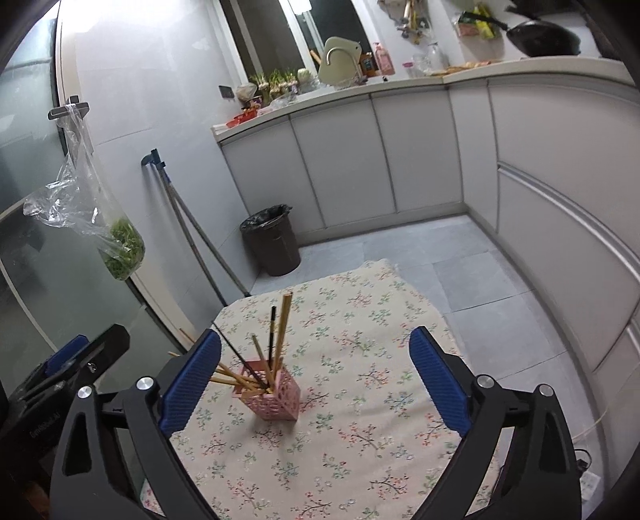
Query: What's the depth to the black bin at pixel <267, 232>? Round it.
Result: 115 cm
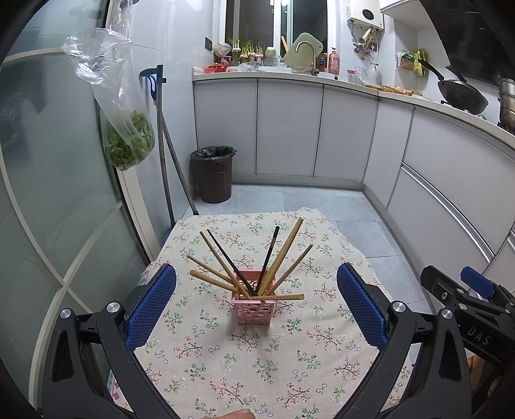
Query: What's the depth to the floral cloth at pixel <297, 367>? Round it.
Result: 28 cm
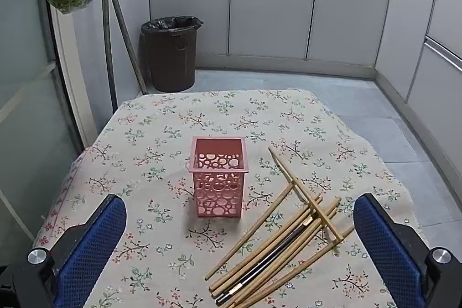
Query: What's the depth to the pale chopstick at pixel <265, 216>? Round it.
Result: 42 cm
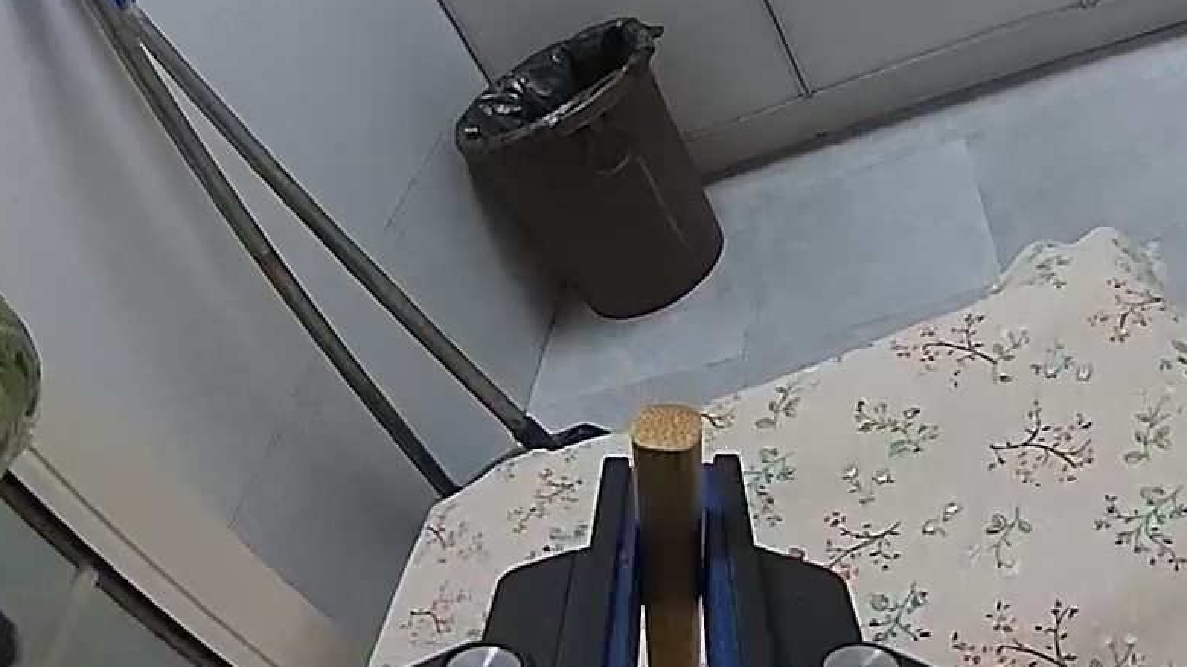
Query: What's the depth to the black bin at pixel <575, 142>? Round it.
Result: 105 cm
